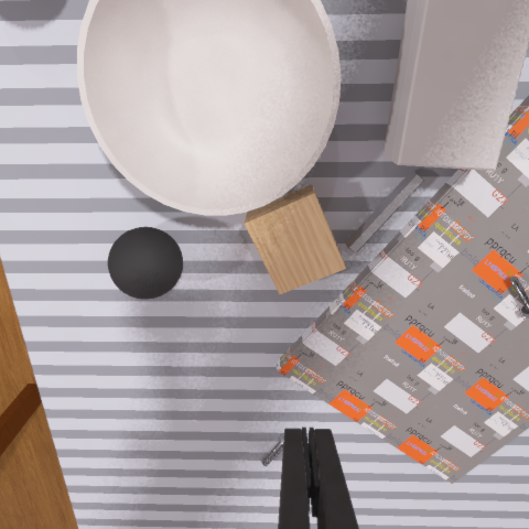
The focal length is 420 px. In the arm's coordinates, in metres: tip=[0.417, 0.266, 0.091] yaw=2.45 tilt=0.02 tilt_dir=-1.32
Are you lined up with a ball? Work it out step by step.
Ball: pixel (144, 262)
Spot straight below the gripper: (296, 275)
Gap right in the picture ≈ -0.077 m
Gap up in the picture ≈ 0.013 m
Picture right, in the arm's axes = (cos(yaw), sin(yaw)) = (cos(2.45), sin(2.45)) = (-0.770, 0.638)
Picture up, in the arm's axes = (-sin(yaw), cos(yaw)) = (-0.638, -0.770)
Move = gap right * picture right + gap up * picture up = -0.077 * (-0.770, 0.638) + 0.013 * (-0.638, -0.770) = (0.051, -0.059) m
Target = tip + move = (0.417, 0.266) + (0.051, -0.059) = (0.468, 0.207) m
Length of the move = sqrt(0.051^2 + (-0.059)^2) = 0.078 m
Lined up (within 0.02 m)? 0.078 >= 0.02, so no
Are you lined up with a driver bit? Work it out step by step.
Driver bit: pixel (385, 211)
Spot straight below the gripper: (296, 275)
Gap right in the picture ≈ 0.047 m
Gap up in the picture ≈ 0.034 m
Picture right, in the arm's axes = (cos(yaw), sin(yaw)) = (cos(2.45), sin(2.45)) = (-0.770, 0.638)
Picture up, in the arm's axes = (-sin(yaw), cos(yaw)) = (-0.638, -0.770)
Move = gap right * picture right + gap up * picture up = 0.047 * (-0.770, 0.638) + 0.034 * (-0.638, -0.770) = (-0.058, 0.004) m
Target = tip + move = (0.417, 0.266) + (-0.058, 0.004) = (0.359, 0.270) m
Length of the move = sqrt((-0.058)^2 + 0.004^2) = 0.058 m
Lined up (within 0.02 m)? 0.058 >= 0.02, so no
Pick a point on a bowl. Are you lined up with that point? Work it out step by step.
Bowl: pixel (209, 96)
Spot straight below the gripper: (296, 275)
Gap right in the picture ≈ -0.046 m
Gap up in the picture ≈ 0.090 m
Picture right, in the arm's axes = (cos(yaw), sin(yaw)) = (cos(2.45), sin(2.45)) = (-0.770, 0.638)
Picture up, in the arm's axes = (-sin(yaw), cos(yaw)) = (-0.638, -0.770)
Move = gap right * picture right + gap up * picture up = -0.046 * (-0.770, 0.638) + 0.090 * (-0.638, -0.770) = (-0.022, -0.099) m
Target = tip + move = (0.417, 0.266) + (-0.022, -0.099) = (0.395, 0.167) m
Length of the move = sqrt((-0.022)^2 + (-0.099)^2) = 0.101 m
Lined up (within 0.02 m)? 0.101 >= 0.02, so no
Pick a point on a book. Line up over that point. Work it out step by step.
Book: pixel (456, 303)
Spot straight below the gripper: (296, 275)
Gap right in the picture ≈ 0.095 m
Gap up in the picture ≈ -0.020 m
Picture right, in the arm's axes = (cos(yaw), sin(yaw)) = (cos(2.45), sin(2.45)) = (-0.770, 0.638)
Picture up, in the arm's axes = (-sin(yaw), cos(yaw)) = (-0.638, -0.770)
Move = gap right * picture right + gap up * picture up = 0.095 * (-0.770, 0.638) + (-0.020) * (-0.638, -0.770) = (-0.060, 0.076) m
Target = tip + move = (0.417, 0.266) + (-0.060, 0.076) = (0.357, 0.342) m
Length of the move = sqrt((-0.060)^2 + 0.076^2) = 0.097 m
Lined up before moving (within 0.02 m)? 0.097 >= 0.02, so no
